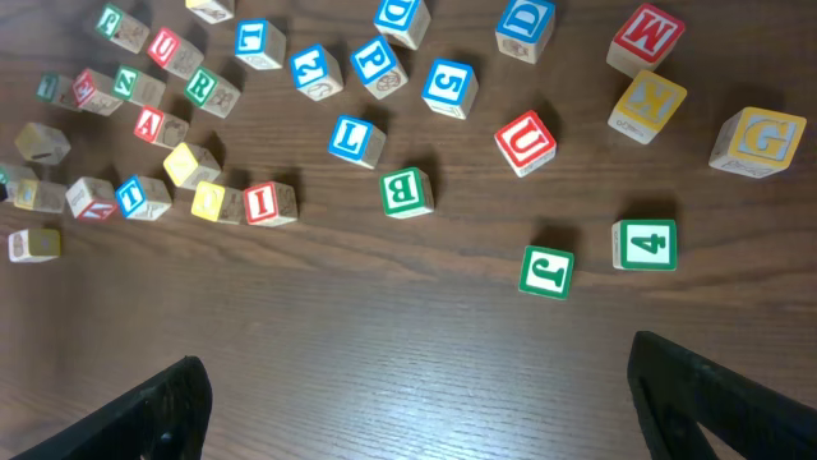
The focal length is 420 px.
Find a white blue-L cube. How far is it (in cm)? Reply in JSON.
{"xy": [452, 87], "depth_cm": 29.2}
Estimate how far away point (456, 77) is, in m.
0.292
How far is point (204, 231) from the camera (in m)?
0.390
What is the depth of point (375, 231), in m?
0.335
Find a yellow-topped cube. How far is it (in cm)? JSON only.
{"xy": [651, 101], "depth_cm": 25.1}
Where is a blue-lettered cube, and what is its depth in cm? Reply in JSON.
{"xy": [359, 139], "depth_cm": 31.2}
